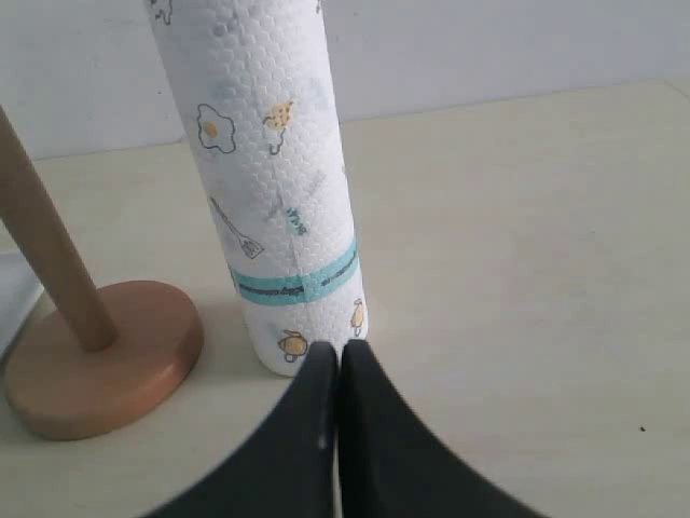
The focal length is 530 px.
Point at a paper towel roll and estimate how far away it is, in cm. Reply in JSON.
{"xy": [245, 62], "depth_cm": 23.5}
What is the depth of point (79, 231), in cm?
55.1
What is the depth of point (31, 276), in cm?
47.5
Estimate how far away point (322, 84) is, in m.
0.265
